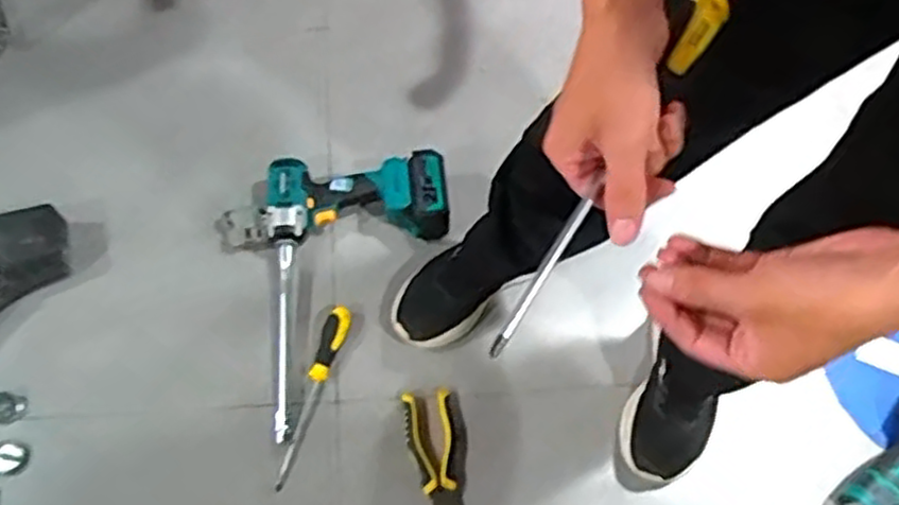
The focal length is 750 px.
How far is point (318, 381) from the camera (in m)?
0.98
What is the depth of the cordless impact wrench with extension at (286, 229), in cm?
104.3
